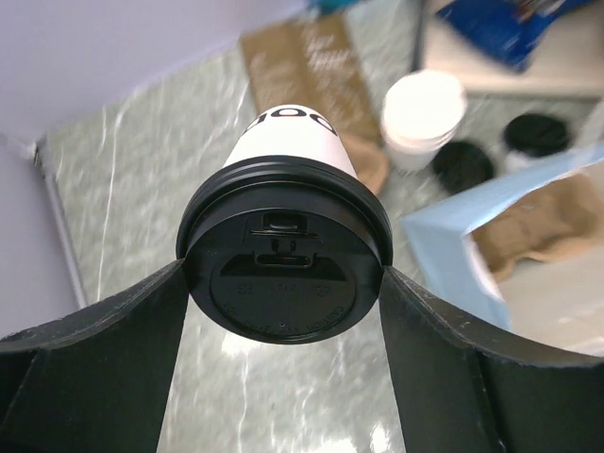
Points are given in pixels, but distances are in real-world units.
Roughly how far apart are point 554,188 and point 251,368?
1.492 ft

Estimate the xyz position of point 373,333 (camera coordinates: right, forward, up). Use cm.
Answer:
(9.9, 50.3, -14.3)

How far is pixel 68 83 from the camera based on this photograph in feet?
1.97

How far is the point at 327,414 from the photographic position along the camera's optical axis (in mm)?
479

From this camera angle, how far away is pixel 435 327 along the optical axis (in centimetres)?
8.7

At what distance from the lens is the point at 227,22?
25.28 inches

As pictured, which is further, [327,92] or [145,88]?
[145,88]

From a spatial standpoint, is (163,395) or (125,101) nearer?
(163,395)

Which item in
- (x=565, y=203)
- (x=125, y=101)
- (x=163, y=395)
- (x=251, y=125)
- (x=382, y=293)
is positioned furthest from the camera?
(x=125, y=101)

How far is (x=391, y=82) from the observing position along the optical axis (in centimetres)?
61.7

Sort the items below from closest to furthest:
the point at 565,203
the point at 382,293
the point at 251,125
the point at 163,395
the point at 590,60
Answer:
the point at 163,395 < the point at 382,293 < the point at 251,125 < the point at 565,203 < the point at 590,60

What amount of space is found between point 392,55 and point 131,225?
1.709 ft

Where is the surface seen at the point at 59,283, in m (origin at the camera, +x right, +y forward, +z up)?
(-0.374, 0.569, -0.085)

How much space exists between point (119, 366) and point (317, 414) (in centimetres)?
45.0

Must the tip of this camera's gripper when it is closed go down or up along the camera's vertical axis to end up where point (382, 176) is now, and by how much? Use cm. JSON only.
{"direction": "up", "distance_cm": 8.9}

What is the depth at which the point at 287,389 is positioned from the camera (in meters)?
0.49

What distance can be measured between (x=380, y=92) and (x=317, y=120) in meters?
0.46

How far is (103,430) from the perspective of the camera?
0.270 ft

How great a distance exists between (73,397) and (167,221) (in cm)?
54.2

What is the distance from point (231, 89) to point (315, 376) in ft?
1.60

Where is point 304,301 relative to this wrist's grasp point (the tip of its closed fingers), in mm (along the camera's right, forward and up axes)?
(7, 0, -12)

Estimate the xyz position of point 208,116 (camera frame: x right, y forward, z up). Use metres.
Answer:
(-0.160, 0.635, 0.193)

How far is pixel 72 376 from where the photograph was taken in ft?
0.23

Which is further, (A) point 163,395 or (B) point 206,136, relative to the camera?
(B) point 206,136

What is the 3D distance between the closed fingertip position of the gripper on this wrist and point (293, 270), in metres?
0.01

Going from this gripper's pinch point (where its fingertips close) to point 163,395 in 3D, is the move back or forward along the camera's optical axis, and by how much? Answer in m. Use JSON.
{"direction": "back", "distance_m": 0.031}

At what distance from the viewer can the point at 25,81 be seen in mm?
565
